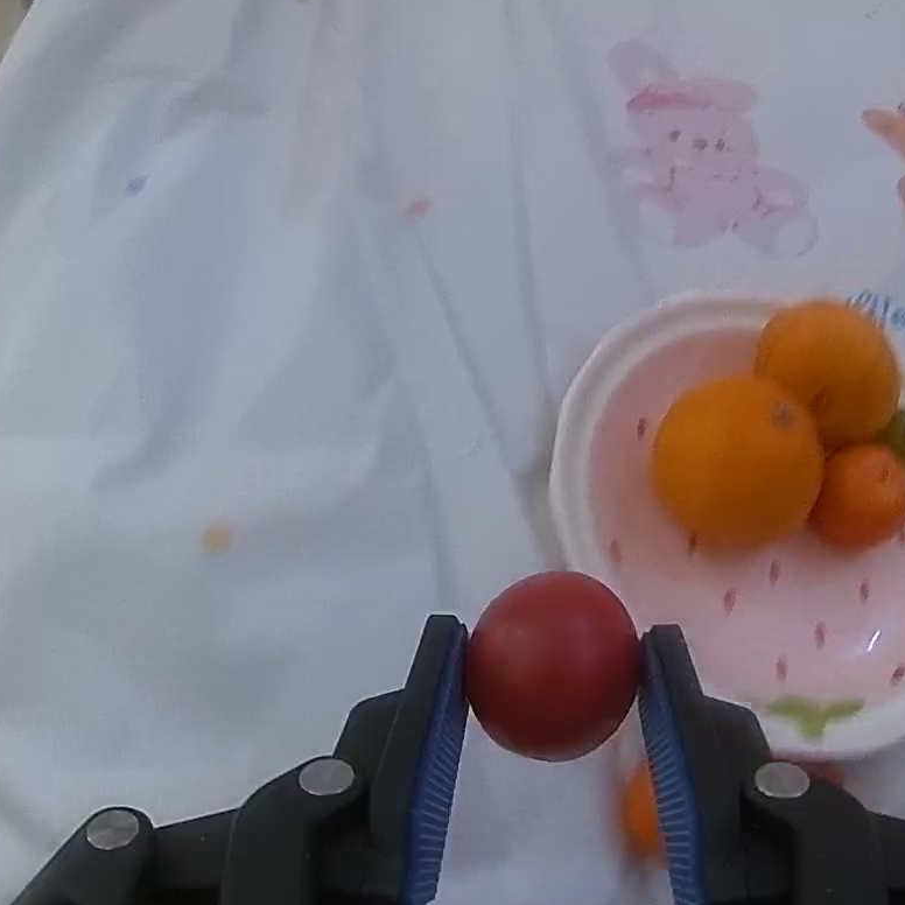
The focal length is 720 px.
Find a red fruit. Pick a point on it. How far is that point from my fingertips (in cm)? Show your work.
Where the fingertips would meet: at (548, 649), depth: about 13.1 cm
Red fruit: at (555, 663), depth: about 10.5 cm
Ahead = object depth - fingertip depth = 10.5 - 13.1 = -2.6 cm
Right of the fingertips: about 0.1 cm
Down from the fingertips: about -0.5 cm
Straight-line distance = sqrt(ahead^2 + right^2 + down^2) = sqrt((-2.6)^2 + 0.1^2 + (-0.5)^2) = 2.6 cm
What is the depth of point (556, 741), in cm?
10.8
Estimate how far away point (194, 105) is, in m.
0.29
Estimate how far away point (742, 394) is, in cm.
24.5
